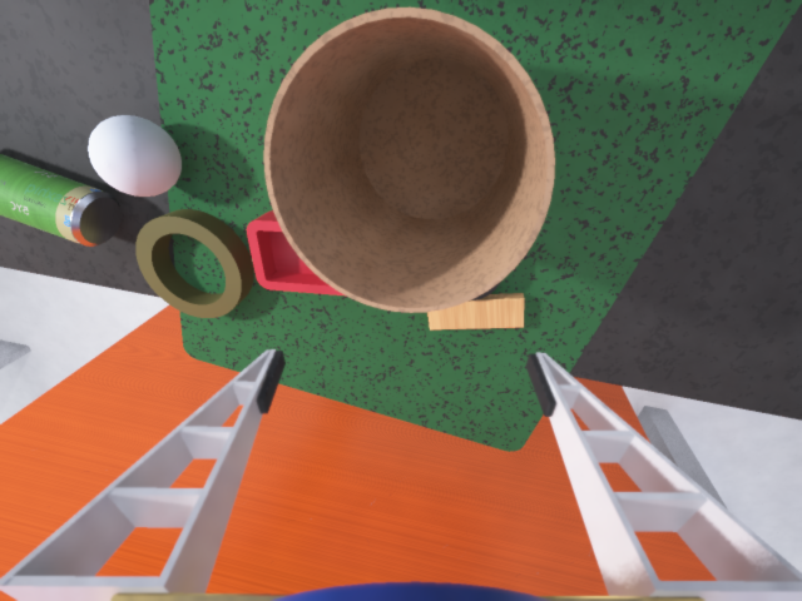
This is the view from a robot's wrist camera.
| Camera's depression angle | 59 deg |
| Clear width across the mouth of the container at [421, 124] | 12cm |
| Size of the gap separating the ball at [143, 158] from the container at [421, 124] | 15cm |
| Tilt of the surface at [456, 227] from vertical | 3 deg |
